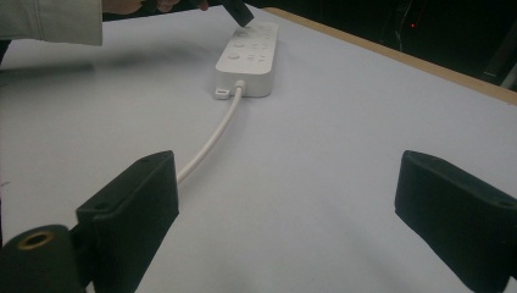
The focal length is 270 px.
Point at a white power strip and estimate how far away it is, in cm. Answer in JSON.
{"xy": [244, 64], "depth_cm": 31.8}
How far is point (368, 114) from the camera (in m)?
0.30
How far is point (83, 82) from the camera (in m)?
0.33
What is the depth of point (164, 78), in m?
0.35
